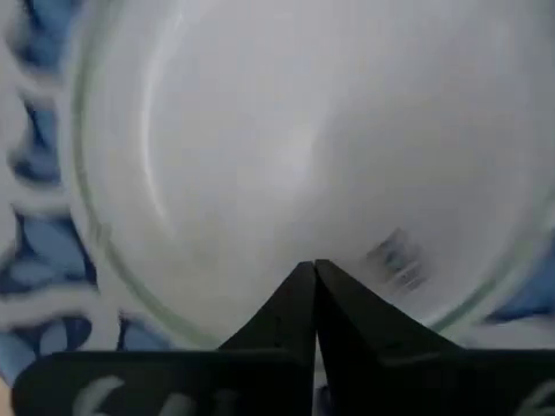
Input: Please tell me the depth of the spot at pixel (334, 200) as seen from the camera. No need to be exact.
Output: Close to 12 cm.
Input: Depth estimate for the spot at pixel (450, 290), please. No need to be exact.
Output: About 11 cm from the camera.
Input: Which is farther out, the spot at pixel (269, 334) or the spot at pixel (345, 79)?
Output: The spot at pixel (345, 79), I'd say.
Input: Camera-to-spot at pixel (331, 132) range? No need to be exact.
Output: 12 cm from the camera.
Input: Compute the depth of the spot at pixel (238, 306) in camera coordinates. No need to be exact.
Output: The spot at pixel (238, 306) sits about 12 cm away.
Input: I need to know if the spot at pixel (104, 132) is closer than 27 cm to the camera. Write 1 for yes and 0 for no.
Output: 1
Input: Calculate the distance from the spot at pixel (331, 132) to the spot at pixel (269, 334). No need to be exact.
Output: It's about 7 cm.
